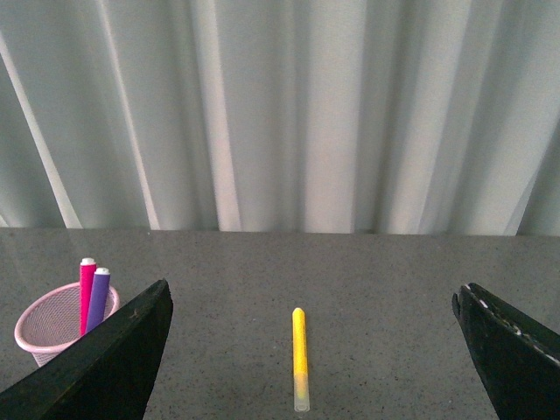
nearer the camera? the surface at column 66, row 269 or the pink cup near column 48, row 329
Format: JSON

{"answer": "pink cup near column 48, row 329"}

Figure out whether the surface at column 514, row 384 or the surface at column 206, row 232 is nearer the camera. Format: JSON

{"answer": "surface at column 514, row 384"}

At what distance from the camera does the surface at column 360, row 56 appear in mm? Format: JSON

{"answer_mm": 495}

